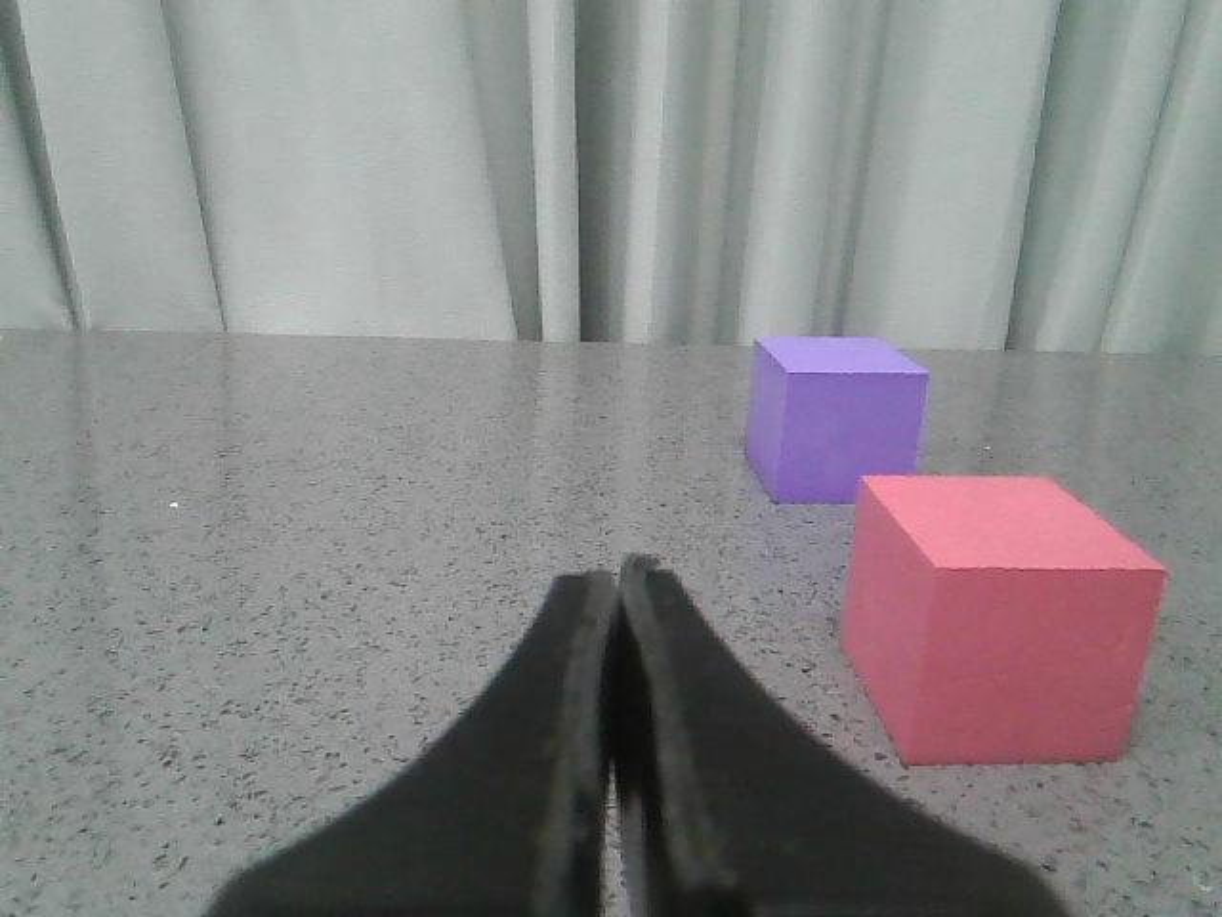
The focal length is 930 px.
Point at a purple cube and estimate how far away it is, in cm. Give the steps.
Location: (837, 402)
Endpoints: (749, 419), (921, 419)
Size in pixels = 921 - 749 = 172 px
Physical size ≈ 8.0 cm
Distance = focal length · physical size / size in pixels = 930 · 8.0 / 172 = 43.3 cm
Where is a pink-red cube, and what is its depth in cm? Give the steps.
Location: (999, 621)
Endpoints: (842, 618), (1154, 624)
Size in pixels = √((1154 - 842)² + (624 - 618)²) = 312 px
Physical size ≈ 8.6 cm
Distance = focal length · physical size / size in pixels = 930 · 8.6 / 312 = 25.6 cm
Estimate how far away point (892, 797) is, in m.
0.069
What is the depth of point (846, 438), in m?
0.400
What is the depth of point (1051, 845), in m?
0.225
